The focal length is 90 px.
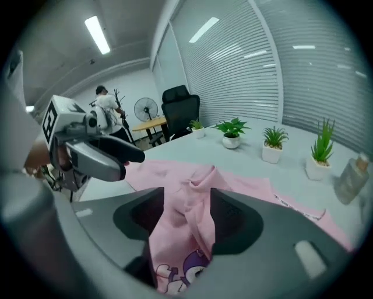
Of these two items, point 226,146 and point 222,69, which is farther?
point 222,69

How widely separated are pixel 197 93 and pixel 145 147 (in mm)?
2090

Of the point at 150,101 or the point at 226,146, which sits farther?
the point at 150,101

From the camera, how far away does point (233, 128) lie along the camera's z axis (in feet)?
0.842

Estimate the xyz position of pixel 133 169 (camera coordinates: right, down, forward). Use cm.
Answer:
(-20.4, 8.9, 29.8)

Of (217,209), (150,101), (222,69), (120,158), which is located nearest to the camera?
(217,209)

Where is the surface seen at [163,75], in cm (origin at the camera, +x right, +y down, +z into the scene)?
(-54.3, -169.0, 172.2)

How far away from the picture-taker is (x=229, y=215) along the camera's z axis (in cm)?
5.5

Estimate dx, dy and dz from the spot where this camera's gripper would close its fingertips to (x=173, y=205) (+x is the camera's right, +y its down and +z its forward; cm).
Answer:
(-1.7, 5.0, 3.0)

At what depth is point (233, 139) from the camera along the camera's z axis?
0.256 meters

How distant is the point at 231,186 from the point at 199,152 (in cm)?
17.8

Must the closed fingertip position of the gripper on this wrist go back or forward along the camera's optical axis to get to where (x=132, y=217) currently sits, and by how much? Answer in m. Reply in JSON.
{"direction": "back", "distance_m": 0.064}

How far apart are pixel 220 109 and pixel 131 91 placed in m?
3.125

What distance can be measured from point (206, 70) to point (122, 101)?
9.889 ft

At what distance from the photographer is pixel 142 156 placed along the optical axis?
156 millimetres

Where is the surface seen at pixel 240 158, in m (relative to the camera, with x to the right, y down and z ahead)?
(0.156, 0.034, 0.232)

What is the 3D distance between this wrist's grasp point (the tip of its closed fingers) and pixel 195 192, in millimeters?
38

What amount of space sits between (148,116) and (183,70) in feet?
6.475

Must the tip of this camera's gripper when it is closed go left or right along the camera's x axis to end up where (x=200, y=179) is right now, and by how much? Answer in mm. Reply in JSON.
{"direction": "right", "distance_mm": 28}

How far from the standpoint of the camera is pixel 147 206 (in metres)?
0.061

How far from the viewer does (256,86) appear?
1.421 ft

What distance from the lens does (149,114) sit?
261.4cm

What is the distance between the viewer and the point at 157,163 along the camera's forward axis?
30.2cm

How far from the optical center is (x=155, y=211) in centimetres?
7.1

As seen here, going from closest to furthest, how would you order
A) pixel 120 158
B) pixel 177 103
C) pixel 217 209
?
pixel 217 209 < pixel 120 158 < pixel 177 103

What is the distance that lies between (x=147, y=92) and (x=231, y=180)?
346.7 centimetres

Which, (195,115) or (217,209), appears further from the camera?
(195,115)
